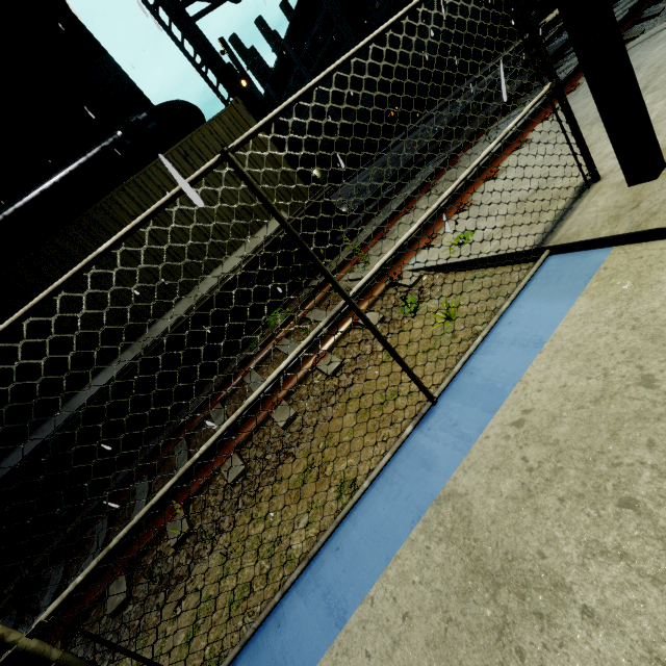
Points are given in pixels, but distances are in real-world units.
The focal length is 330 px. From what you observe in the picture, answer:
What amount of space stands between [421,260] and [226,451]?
3.40m

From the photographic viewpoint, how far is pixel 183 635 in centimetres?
248

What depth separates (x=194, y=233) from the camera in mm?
7414

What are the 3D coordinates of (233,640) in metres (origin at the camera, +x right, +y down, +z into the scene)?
(-0.64, 1.98, 2.15)

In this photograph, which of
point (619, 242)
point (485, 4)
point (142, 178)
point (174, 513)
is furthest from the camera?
point (485, 4)

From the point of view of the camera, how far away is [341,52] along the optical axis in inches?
1268

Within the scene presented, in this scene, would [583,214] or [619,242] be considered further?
[583,214]

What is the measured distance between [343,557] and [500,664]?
3.15 feet

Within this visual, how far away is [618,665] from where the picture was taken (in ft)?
3.45

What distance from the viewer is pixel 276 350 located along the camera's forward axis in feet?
20.0

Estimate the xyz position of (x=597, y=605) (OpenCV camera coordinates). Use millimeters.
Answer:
(935, 961, 1176)

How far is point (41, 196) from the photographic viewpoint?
347 inches

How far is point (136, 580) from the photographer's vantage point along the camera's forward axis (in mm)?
3350

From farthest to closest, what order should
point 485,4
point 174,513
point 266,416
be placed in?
point 485,4
point 266,416
point 174,513

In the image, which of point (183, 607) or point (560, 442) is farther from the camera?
point (183, 607)

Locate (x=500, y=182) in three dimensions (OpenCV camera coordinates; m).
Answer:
(2.33, -2.09, 4.64)

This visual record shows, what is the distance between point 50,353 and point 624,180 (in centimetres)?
894

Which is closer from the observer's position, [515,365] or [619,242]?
[515,365]

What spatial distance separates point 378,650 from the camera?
1.52m

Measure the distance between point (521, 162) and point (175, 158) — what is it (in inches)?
263

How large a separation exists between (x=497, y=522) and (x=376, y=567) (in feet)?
2.32

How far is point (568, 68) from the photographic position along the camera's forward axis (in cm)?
721

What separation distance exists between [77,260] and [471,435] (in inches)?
304
